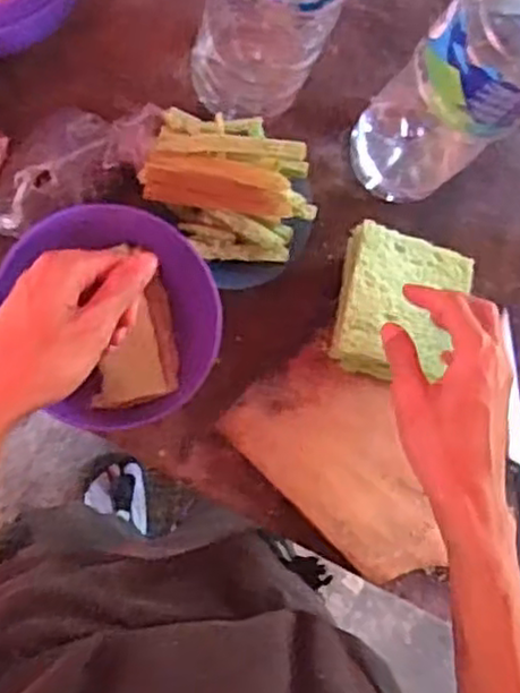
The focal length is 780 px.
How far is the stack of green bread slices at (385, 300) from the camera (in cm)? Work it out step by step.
Endpoints: (420, 239), (373, 377)
Physical span ≈ 11.4 cm
Span in the image = sqrt((420 - 373)^2 + (377 - 239)^2) = 146 px
Distance = focal length * physical span / span in the image = 780 * 11.4 / 146 = 60.9 cm
